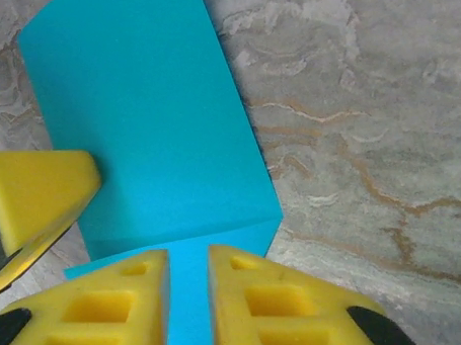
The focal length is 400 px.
* **the paper near (130, 73) lateral offset from the fingertips:** left: 2 centimetres
* **forward gap from fingertips along the tool axis to the paper near (130, 73):** 6 centimetres
